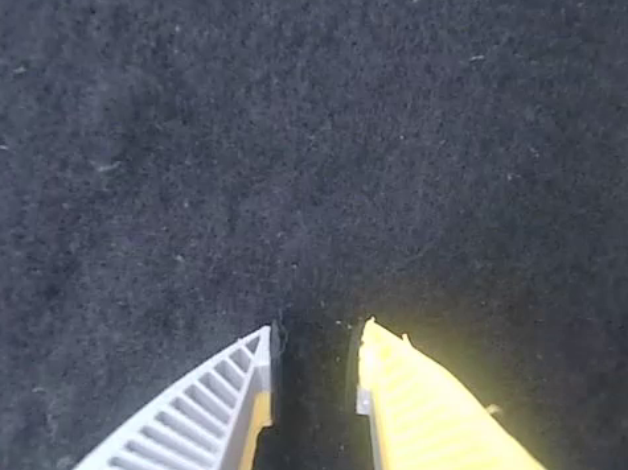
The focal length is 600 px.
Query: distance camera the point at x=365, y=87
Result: 12.4 cm from the camera.
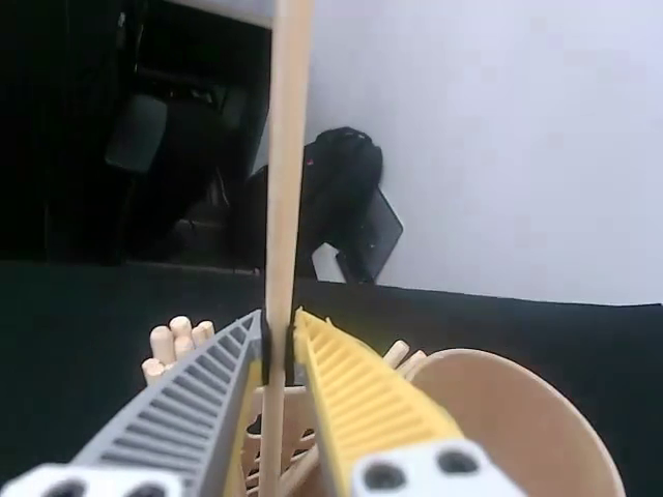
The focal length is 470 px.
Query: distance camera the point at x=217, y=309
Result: 41.4 cm from the camera.
